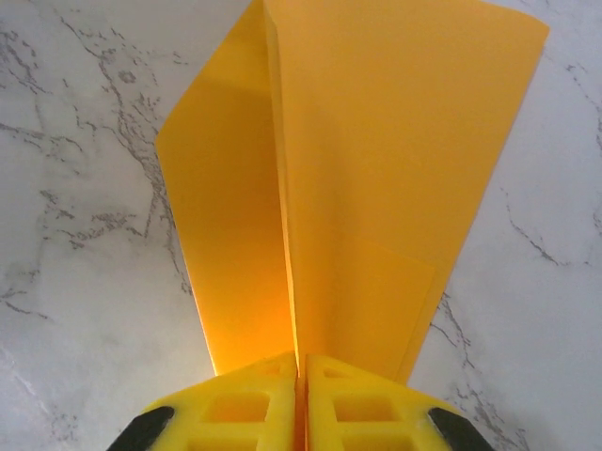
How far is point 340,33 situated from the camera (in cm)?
12.4

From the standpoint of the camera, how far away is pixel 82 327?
0.10 m

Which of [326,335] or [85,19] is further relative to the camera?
[85,19]

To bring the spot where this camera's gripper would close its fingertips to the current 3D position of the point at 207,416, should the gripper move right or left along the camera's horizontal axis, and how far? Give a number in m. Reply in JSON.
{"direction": "left", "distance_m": 0.017}

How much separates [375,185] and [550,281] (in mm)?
61

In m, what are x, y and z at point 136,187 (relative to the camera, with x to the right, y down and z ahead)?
(-0.048, -0.012, 0.109)

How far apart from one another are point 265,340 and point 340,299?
0.02m

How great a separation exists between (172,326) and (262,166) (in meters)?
0.05

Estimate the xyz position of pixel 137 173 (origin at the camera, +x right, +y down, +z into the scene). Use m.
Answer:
(-0.048, -0.016, 0.110)

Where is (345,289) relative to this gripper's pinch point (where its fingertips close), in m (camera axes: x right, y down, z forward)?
(0.012, -0.019, 0.011)

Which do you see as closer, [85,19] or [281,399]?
[281,399]

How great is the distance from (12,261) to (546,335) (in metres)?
0.15

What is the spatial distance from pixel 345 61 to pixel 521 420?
4.69 inches

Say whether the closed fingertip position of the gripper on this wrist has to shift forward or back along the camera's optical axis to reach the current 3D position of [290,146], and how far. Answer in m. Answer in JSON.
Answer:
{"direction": "forward", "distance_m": 0.021}

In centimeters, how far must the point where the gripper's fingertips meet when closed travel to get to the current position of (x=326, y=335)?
1.2

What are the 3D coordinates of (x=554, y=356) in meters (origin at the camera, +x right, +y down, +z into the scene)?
(0.073, 0.037, 0.106)

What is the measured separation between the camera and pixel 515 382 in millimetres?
103

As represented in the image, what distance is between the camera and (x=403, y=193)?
0.11 meters

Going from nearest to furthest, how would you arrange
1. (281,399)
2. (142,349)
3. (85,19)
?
1. (281,399)
2. (142,349)
3. (85,19)

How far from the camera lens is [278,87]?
118 millimetres

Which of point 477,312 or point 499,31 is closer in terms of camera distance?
point 477,312

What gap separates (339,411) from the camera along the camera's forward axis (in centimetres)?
7.1

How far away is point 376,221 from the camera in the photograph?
0.360ft

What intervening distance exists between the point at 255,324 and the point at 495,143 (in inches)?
3.75

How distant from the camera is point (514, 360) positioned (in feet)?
0.34

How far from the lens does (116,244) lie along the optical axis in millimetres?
104

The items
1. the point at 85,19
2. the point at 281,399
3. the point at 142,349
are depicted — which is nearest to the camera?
the point at 281,399
